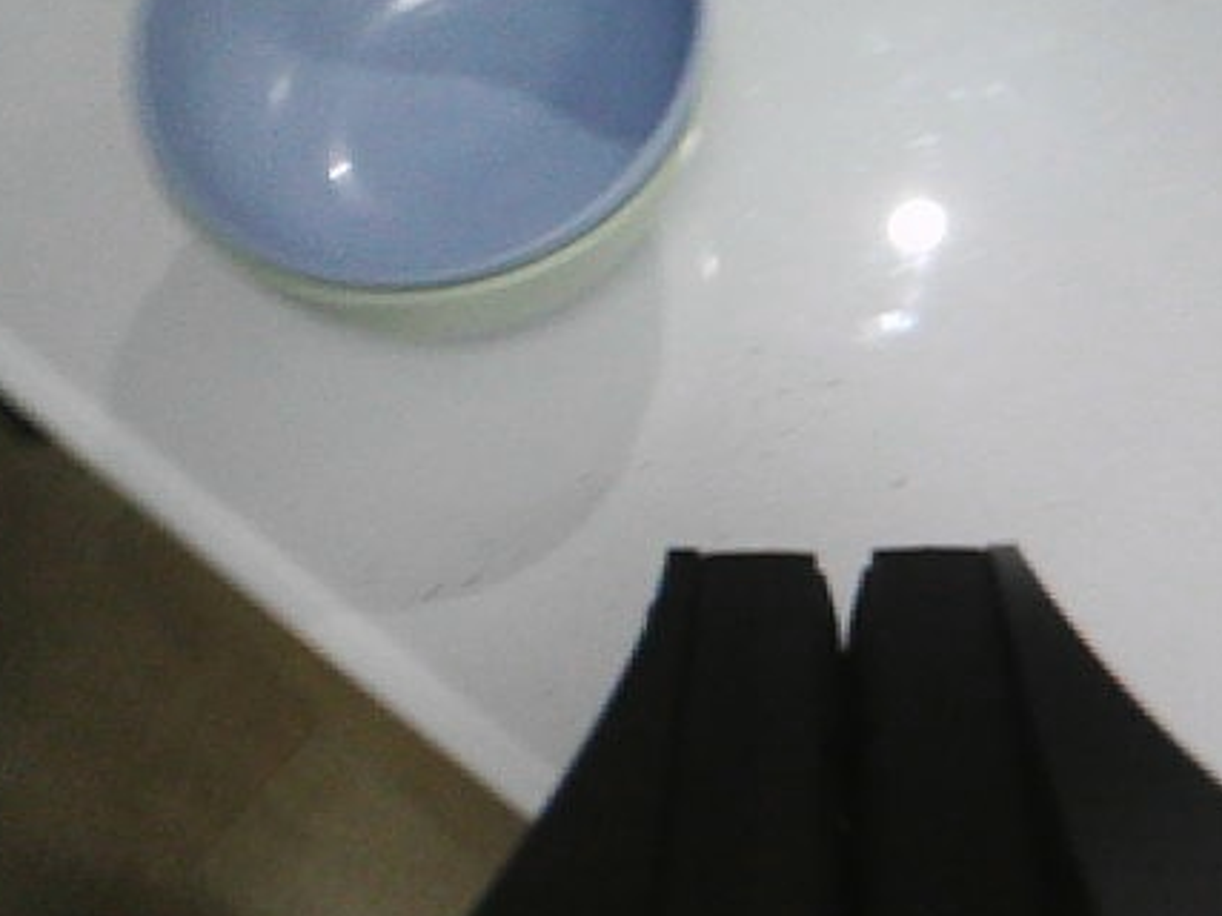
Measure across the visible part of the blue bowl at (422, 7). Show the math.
True size ~ 13.0 cm
Edge pixels: (141, 32), (693, 32)
Size in the image = 693 - 141 = 552 px
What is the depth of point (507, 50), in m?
0.392
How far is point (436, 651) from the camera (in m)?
0.334
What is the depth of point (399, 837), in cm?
100.2
